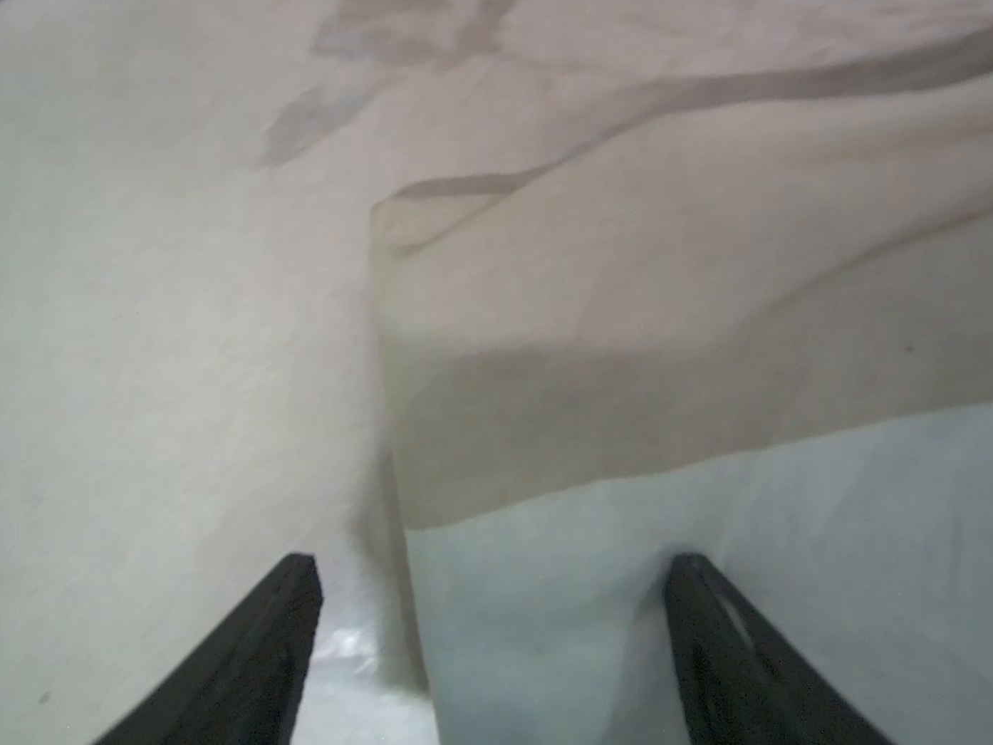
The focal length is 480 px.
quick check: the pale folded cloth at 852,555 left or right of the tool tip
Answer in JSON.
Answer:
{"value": "right"}
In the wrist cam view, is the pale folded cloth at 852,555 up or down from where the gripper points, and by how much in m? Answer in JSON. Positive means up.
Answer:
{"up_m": 0.004}
